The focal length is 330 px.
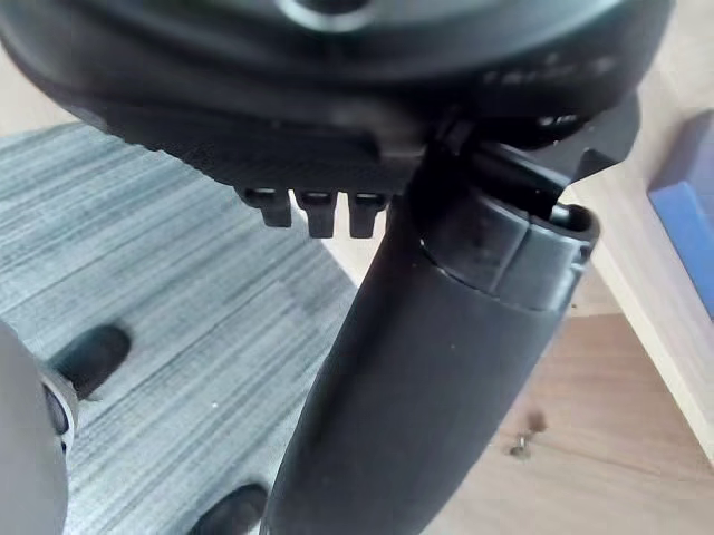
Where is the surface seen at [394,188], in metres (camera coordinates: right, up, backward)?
(0.006, 0.025, -0.086)

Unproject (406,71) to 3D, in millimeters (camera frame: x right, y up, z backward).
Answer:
(4, 26, -40)

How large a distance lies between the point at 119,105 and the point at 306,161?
0.030m

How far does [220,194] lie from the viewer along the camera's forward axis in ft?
1.988

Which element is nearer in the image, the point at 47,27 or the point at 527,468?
the point at 47,27

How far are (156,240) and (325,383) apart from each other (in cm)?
60.1

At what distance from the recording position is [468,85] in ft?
0.138

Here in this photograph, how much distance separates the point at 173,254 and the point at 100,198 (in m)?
0.130

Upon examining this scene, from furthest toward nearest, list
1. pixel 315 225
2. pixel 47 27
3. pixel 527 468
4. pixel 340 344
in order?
pixel 527 468, pixel 315 225, pixel 340 344, pixel 47 27

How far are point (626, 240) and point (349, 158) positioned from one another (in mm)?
389

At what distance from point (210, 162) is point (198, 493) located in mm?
618

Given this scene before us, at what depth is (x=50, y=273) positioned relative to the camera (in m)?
0.479

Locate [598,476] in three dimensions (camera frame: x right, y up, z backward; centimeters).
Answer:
(34.2, -28.7, -49.8)

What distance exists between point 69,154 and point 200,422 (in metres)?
0.465

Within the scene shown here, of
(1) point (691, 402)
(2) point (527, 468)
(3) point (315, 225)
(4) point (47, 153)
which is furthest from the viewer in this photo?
(2) point (527, 468)

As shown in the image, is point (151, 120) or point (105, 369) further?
point (105, 369)

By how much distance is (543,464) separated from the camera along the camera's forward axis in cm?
57.2

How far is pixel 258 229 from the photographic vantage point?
62.8 centimetres

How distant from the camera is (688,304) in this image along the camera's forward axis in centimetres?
38.9

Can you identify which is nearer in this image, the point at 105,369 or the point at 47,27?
the point at 47,27

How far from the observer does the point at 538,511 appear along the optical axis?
0.527 metres

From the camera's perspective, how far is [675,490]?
0.419m

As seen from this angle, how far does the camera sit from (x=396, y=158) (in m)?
0.062
